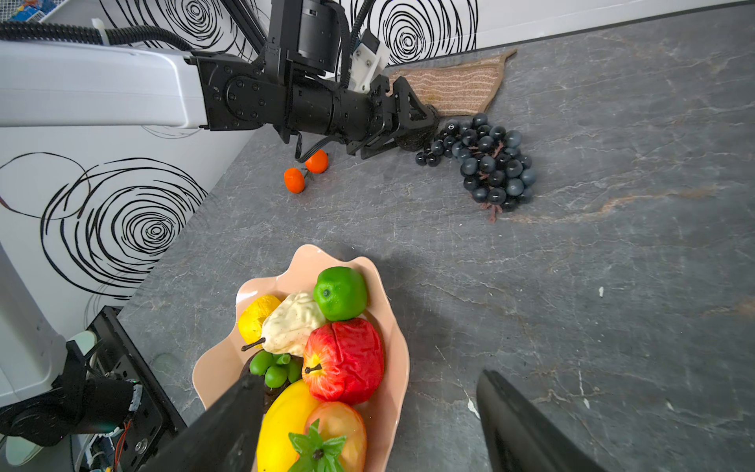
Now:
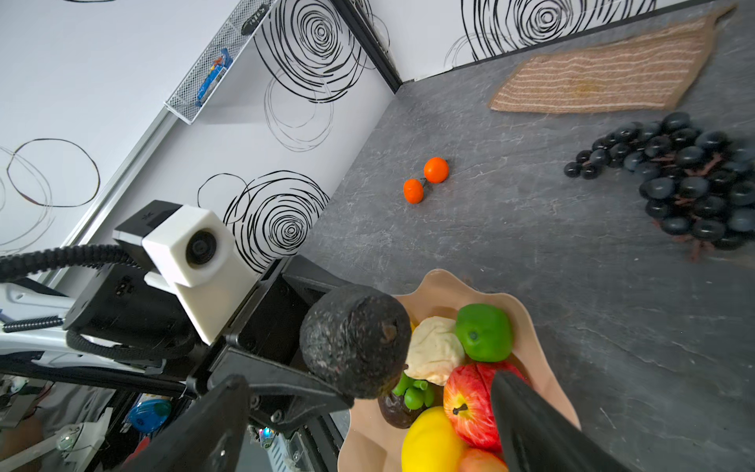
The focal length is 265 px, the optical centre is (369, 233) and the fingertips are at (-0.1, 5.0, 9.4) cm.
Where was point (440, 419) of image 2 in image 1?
[298, 388]
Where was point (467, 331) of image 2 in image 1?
[320, 290]
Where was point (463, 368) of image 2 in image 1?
[319, 329]
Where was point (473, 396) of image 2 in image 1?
[324, 351]
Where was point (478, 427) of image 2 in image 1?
[328, 379]
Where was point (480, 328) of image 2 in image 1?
[332, 285]
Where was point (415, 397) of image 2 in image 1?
[277, 374]
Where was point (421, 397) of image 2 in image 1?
[284, 373]
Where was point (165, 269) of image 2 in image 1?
out of view
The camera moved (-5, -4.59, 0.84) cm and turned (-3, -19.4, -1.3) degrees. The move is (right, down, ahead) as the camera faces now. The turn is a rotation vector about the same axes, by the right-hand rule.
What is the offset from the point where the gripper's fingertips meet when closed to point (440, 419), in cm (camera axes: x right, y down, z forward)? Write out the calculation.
Match in image 1: (298, 388)
Lens distortion: small
With the camera's turn undone = (298, 388) rotated by (3, 19.4, 1.3) degrees = (387, 365)
Parallax in y = 365 - 419 = -54 px
Pixels from centre = 365 - 233 = 132 px
Depth = (focal length * move down - pixels from centre * move ahead) / parallax = (265 * (-4.59) - 132 * 0.84) / (-54) = (-1216.35 - 110.88) / (-54) = -1327.23 / (-54) = 24.6 cm
Right of the camera ~ 6.6 cm
Down from the camera ~ 16.2 cm
From the fingertips = (right, down, depth) - fingertips = (6.6, 16.2, 24.6) - (-0.1, 5.0, 9.4) = (6.7, 11.2, 15.2) cm
If I closed now, would that point be between the fingertips? no
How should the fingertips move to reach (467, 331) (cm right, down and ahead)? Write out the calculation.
Match in image 1: (320, 290)
Lens distortion: small
With the camera's turn undone = (320, 290) rotated by (3, 19.4, 1.3) degrees = (410, 275)
Parallax in x = 410 - 467 = -57 px
Pixels from centre = 410 - 369 = 41 px
Depth = (focal length * move right - pixels from centre * move ahead) / parallax = (265 * (-5) - 41 * 0.84) / (-57) = (-1325 - 34.44) / (-57) = -1359.44 / (-57) = 23.8 cm
Right of the camera ~ 8.8 cm
Down from the camera ~ 8.2 cm
From the fingertips = (right, down, depth) - fingertips = (8.8, 8.2, 23.8) - (-0.1, 5.0, 9.4) = (8.9, 3.2, 14.4) cm
If I closed now, would that point be between the fingertips? no
